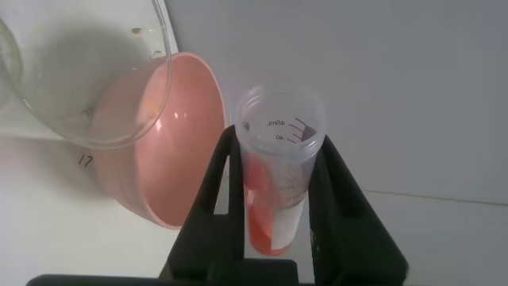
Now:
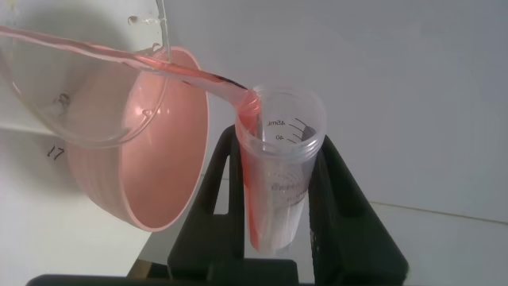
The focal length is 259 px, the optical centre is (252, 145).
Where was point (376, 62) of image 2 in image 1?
[391, 46]
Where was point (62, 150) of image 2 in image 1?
[91, 158]
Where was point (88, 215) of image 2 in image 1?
[118, 217]
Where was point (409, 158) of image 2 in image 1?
[438, 144]
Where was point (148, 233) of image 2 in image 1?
[174, 231]
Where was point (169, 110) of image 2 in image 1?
[186, 115]
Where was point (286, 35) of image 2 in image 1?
[294, 29]
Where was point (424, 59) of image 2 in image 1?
[443, 37]
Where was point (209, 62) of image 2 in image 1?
[222, 65]
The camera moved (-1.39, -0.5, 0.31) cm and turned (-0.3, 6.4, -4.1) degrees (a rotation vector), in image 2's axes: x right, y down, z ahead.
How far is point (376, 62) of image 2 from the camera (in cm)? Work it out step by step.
Match in image 1: (391, 46)
Lens distortion: small
Corrected for the turn = (391, 46) rotated by (0.3, -6.4, 4.1) degrees = (362, 58)
Shift in x = 362 - 376 = -14 px
Pixels from centre = 362 - 252 = 110 px
Depth = (focal length * move right - pixels from centre * move ahead) / shift = (259 * (-1.39) - 110 * 0.31) / (-14) = (-360.01 - 34.1) / (-14) = -394.11 / (-14) = 28.2 cm
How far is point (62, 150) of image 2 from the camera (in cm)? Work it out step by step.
Match in image 1: (91, 158)
Lens distortion: small
Corrected for the turn = (91, 158) rotated by (0.3, -6.4, 4.1) degrees = (47, 144)
Shift in x = 47 - 62 = -15 px
Pixels from centre = 47 - 252 = -205 px
Depth = (focal length * move right - pixels from centre * move ahead) / shift = (259 * (-1.39) - (-205) * 0.31) / (-15) = (-360.01 - (-63.55)) / (-15) = -296.46 / (-15) = 19.8 cm
